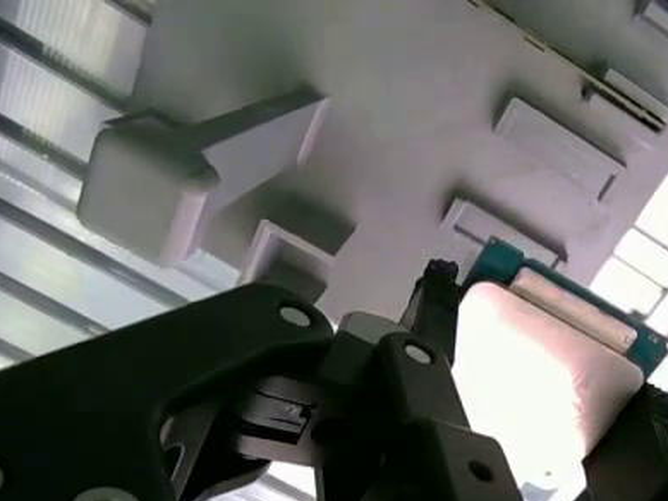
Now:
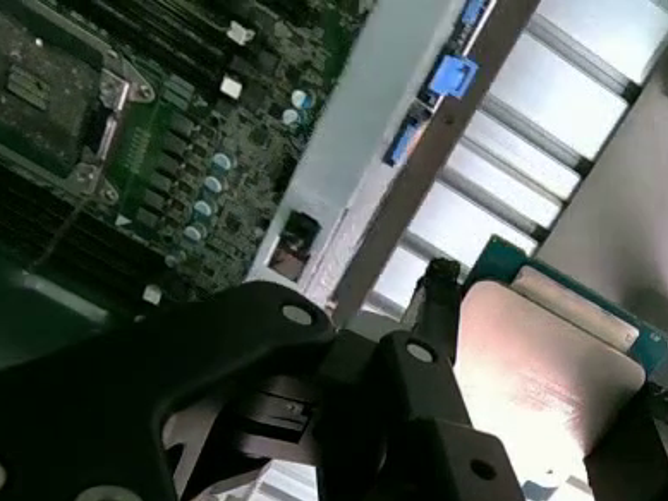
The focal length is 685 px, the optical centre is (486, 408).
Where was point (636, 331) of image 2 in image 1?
moved
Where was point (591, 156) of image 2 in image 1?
out of view
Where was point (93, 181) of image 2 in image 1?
out of view
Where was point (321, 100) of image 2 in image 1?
out of view
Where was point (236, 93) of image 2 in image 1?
out of view
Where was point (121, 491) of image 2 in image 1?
on the gripper
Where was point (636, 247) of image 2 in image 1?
[264, 25]
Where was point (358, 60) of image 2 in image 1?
out of view
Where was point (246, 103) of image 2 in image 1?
out of view
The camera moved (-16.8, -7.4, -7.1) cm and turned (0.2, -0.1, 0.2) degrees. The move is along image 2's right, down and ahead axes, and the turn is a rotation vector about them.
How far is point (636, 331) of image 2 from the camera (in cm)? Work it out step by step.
In image 1: it moved, so can't triangulate
Depth ≈ 14.1 cm
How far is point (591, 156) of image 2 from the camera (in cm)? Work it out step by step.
In image 1: out of view, so can't triangulate
Depth ≈ 33.3 cm
